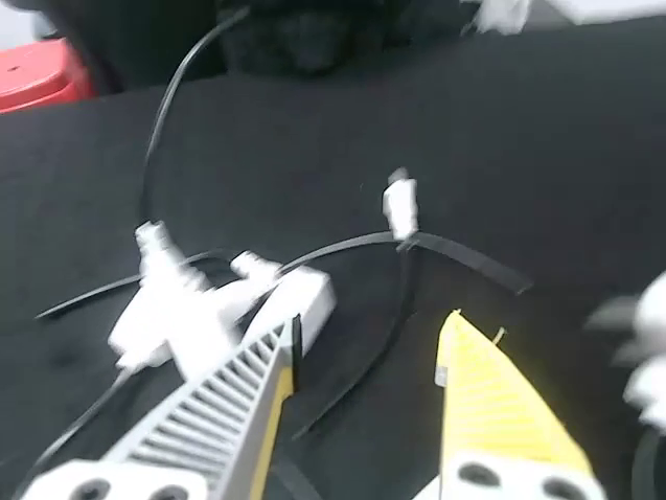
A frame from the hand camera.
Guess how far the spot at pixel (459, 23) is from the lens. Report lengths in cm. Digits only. 45.1
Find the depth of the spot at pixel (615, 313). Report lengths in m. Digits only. 0.253
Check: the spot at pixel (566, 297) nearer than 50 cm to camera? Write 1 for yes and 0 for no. 1
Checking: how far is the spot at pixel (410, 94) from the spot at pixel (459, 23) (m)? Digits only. 0.119
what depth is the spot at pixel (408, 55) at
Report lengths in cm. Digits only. 42.6
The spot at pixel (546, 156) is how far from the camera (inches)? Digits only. 13.1
